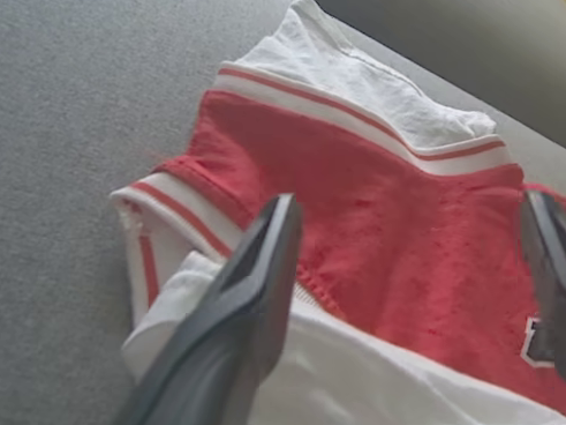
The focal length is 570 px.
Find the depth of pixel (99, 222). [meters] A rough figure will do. 0.18 m
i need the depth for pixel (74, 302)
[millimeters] 165 mm
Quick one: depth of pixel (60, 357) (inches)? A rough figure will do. 6 in
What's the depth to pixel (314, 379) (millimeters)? 153 mm
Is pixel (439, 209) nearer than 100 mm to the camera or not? no
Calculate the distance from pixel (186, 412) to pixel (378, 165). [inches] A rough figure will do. 7 in
